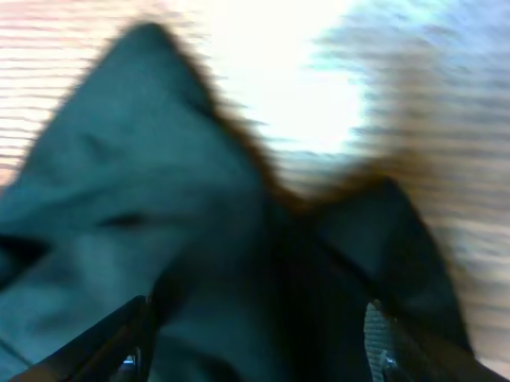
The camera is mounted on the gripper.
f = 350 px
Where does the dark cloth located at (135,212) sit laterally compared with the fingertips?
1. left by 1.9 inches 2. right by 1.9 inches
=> 1
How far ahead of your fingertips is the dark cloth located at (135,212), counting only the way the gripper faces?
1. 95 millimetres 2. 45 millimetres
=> 2
